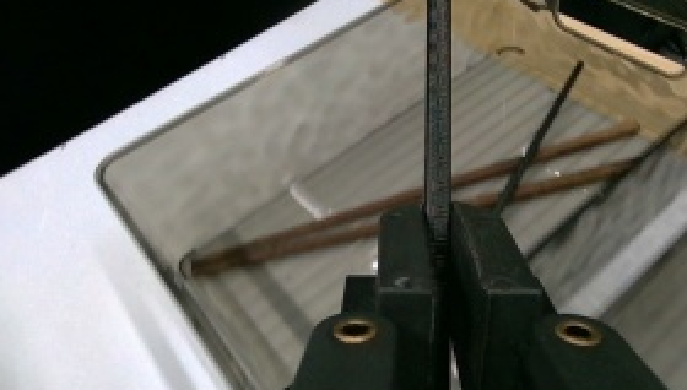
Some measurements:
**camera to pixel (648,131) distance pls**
0.282 m.

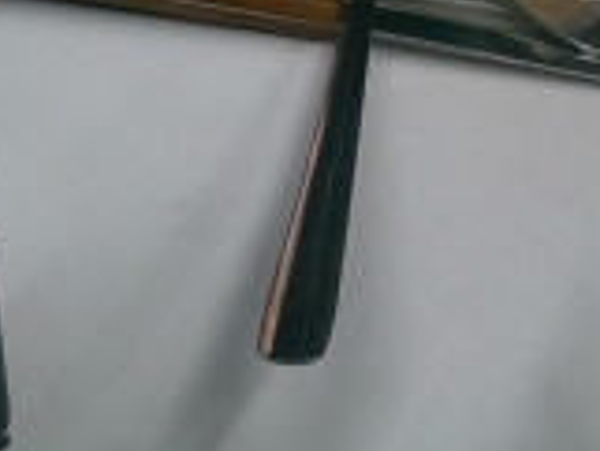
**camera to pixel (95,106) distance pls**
0.173 m.

